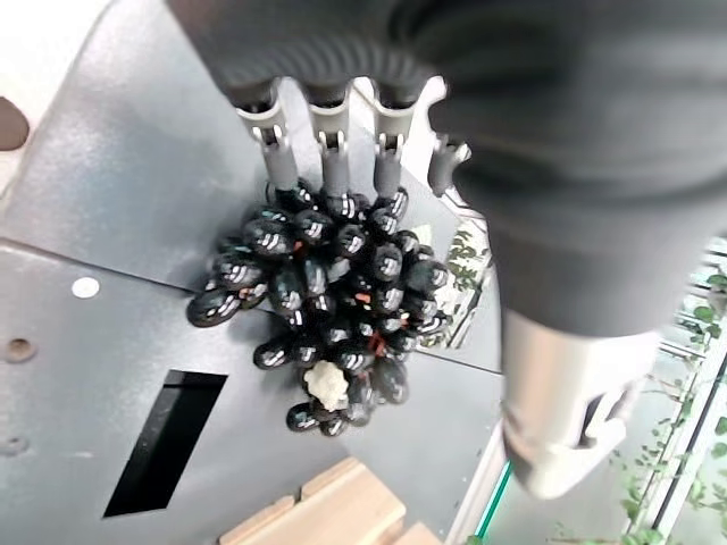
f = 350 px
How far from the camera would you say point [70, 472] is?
0.202 metres
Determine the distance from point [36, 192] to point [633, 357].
0.223 metres
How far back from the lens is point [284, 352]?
0.242 metres
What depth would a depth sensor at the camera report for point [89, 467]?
0.208 metres
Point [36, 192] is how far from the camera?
0.159 metres
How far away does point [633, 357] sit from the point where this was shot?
0.062 metres
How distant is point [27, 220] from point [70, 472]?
0.142 metres
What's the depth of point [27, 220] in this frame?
0.159 metres
